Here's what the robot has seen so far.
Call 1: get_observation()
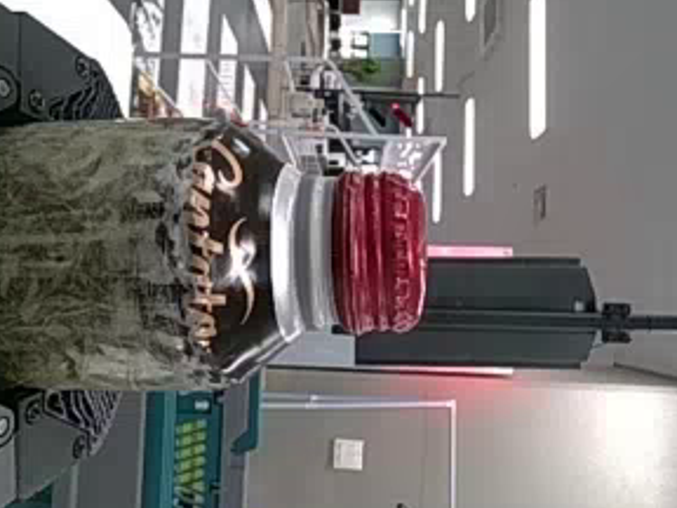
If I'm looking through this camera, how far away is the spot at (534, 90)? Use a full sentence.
The camera is separated from the spot at (534, 90) by 451 cm.
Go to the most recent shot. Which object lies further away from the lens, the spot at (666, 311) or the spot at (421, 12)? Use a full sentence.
From the camera's viewpoint, the farther of the spot at (666, 311) and the spot at (421, 12) is the spot at (421, 12).
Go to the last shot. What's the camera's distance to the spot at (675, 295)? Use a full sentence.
Seen from the camera, the spot at (675, 295) lies at a depth of 258 cm.
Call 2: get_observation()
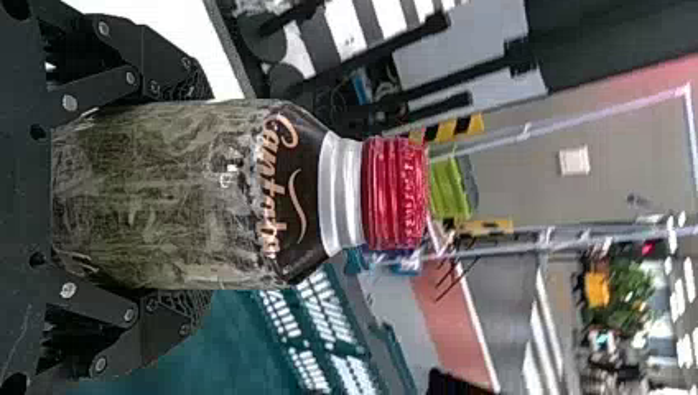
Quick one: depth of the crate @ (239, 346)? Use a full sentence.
The crate @ (239, 346) lies at roughly 56 cm from the camera.
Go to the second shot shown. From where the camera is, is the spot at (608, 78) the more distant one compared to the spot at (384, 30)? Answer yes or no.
no
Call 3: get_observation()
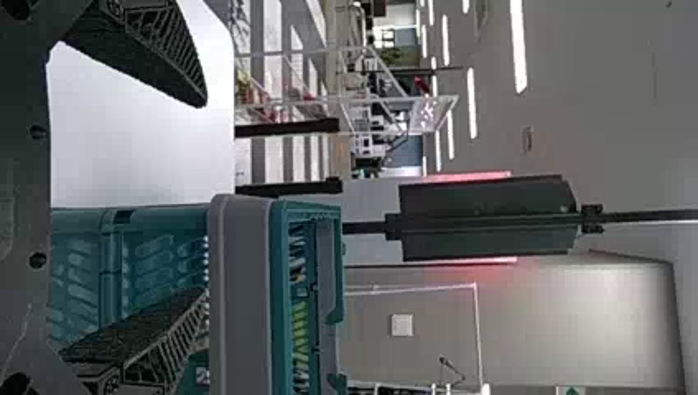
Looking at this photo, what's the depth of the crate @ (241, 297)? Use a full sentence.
The z-distance from the camera to the crate @ (241, 297) is 25 cm.
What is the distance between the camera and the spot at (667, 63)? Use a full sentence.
From where the picture was taken, the spot at (667, 63) is about 216 cm away.
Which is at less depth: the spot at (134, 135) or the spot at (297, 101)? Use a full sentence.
In this photo, of the spot at (134, 135) and the spot at (297, 101), the one closer to the camera is the spot at (134, 135).
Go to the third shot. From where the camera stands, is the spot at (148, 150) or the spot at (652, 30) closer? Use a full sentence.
Between the spot at (148, 150) and the spot at (652, 30), the one closer to the camera is the spot at (148, 150).
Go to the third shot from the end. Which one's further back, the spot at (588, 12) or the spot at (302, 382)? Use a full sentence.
Comparing the spot at (588, 12) with the spot at (302, 382), the object at greater depth is the spot at (588, 12).
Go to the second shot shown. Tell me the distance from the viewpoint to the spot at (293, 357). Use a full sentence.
Along the camera's viewing axis, the spot at (293, 357) is 59 cm out.
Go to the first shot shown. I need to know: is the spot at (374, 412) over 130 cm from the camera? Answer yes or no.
yes
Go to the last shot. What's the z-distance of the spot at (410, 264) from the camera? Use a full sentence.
The distance from the camera to the spot at (410, 264) is 226 cm.
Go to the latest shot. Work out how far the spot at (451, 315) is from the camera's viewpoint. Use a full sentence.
Relative to the camera, the spot at (451, 315) sits at a depth of 219 cm.
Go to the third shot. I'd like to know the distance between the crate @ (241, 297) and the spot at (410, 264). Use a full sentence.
The estimated distance from the spot at (410, 264) to the crate @ (241, 297) is 210 cm.
